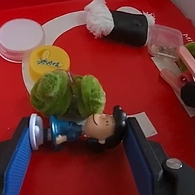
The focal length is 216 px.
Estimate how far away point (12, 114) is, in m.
0.131
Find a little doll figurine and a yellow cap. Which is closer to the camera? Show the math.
Little doll figurine: pixel (83, 131), depth ≈ 11.2 cm
Yellow cap: pixel (50, 63), depth ≈ 14.7 cm
Depths: 11.2 < 14.7
Closer to the camera: little doll figurine
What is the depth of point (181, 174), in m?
0.063
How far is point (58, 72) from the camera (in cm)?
11.9
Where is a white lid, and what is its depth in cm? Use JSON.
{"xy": [20, 38], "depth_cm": 16.0}
